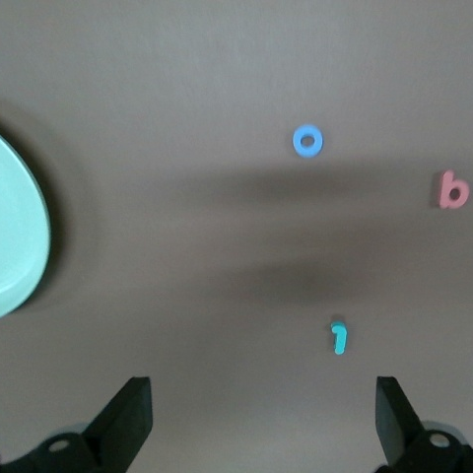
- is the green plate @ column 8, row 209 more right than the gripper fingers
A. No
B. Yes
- A
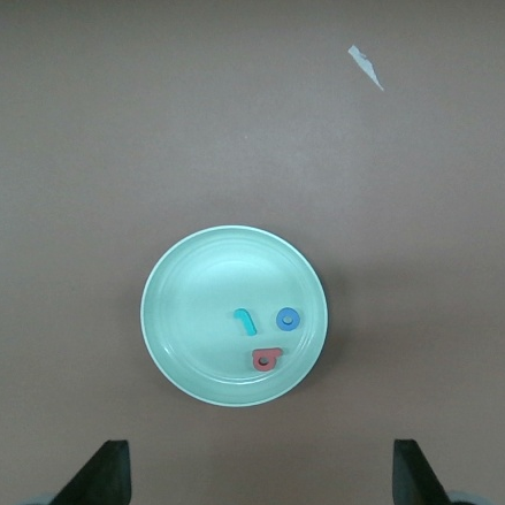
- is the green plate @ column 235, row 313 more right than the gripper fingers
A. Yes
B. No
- B
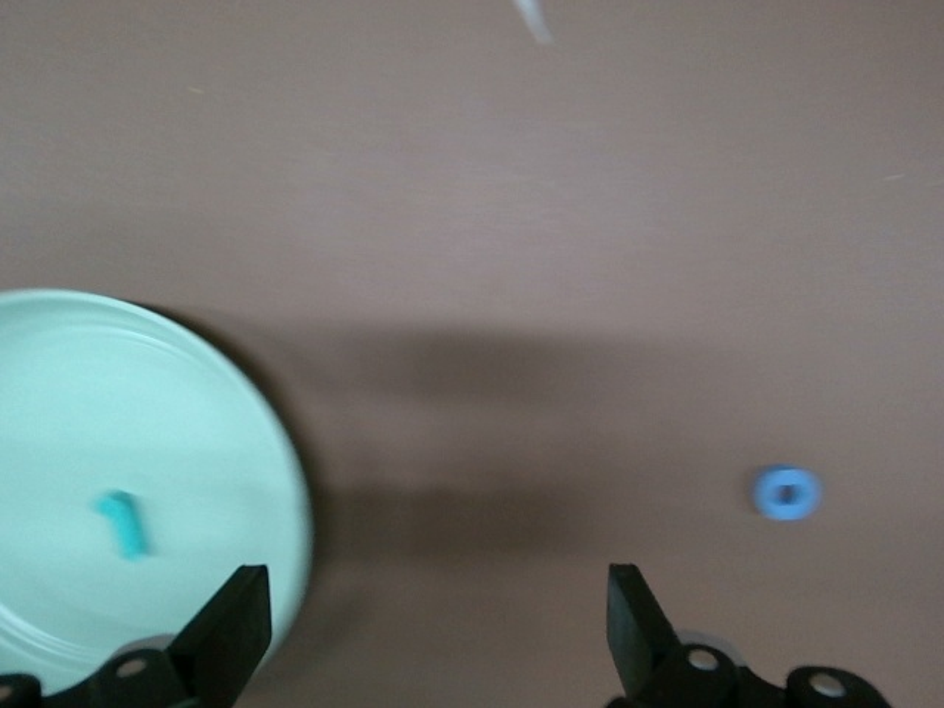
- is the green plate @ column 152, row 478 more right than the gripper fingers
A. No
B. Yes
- A
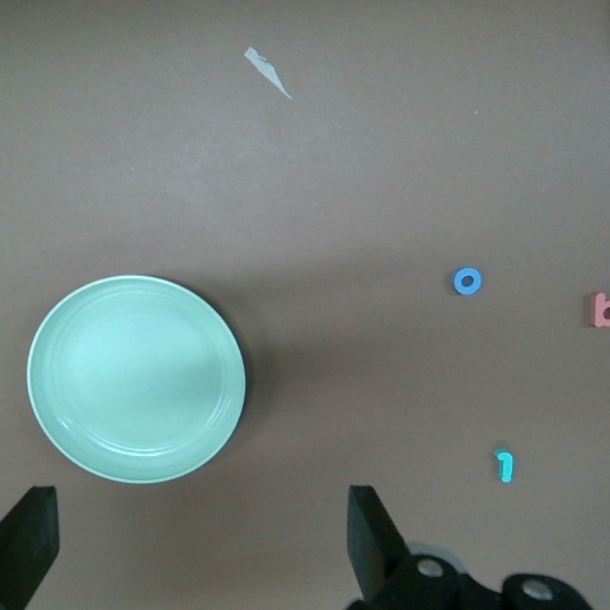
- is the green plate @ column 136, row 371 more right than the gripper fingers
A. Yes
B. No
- B
